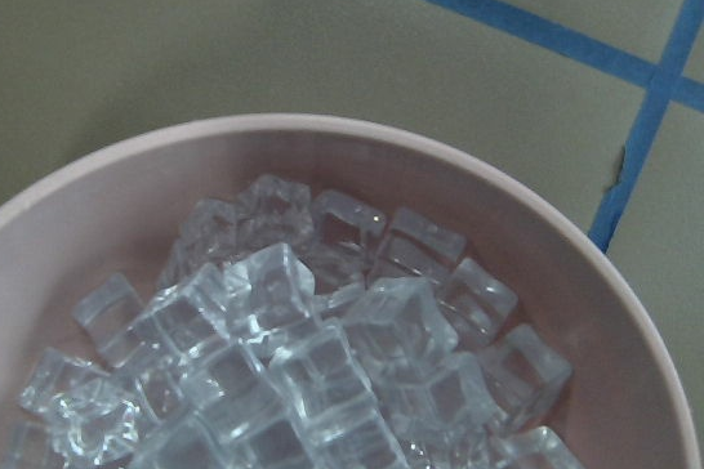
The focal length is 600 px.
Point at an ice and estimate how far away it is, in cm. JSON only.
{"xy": [525, 373], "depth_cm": 17.5}
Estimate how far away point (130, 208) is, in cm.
16.0
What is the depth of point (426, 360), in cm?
17.4
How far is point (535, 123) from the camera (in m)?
0.230
